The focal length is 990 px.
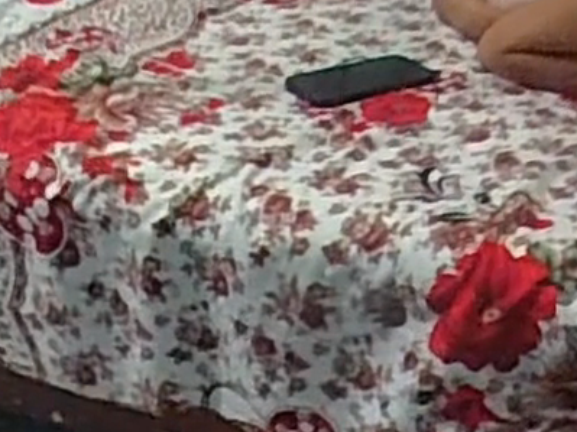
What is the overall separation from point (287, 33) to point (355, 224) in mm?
465

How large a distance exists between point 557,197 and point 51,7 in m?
0.718

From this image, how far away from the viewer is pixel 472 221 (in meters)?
0.854

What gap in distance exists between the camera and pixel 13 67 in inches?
44.17

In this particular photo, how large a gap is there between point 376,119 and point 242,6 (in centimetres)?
35.1

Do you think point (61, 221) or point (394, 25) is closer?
point (61, 221)

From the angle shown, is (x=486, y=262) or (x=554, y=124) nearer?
(x=486, y=262)

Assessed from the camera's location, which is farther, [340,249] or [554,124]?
[554,124]

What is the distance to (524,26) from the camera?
1176 mm

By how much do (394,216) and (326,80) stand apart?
0.292m

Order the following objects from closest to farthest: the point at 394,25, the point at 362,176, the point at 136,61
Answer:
the point at 362,176 → the point at 136,61 → the point at 394,25

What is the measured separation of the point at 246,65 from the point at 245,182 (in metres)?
0.274

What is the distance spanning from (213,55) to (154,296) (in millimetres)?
349

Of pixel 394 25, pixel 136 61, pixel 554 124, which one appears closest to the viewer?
pixel 554 124

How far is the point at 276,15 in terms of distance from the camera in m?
1.320

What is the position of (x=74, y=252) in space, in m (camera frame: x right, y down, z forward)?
(-0.207, 0.035, 0.974)

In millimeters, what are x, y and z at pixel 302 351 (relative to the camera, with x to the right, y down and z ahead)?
(13, 125, 914)

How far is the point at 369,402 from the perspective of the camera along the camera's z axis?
908mm

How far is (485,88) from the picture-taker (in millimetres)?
1121

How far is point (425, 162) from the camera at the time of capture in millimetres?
952

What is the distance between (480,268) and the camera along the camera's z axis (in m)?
0.813

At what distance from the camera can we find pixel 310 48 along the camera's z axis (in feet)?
3.989

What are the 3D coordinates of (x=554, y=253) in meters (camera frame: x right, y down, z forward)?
(0.219, 0.031, 0.806)
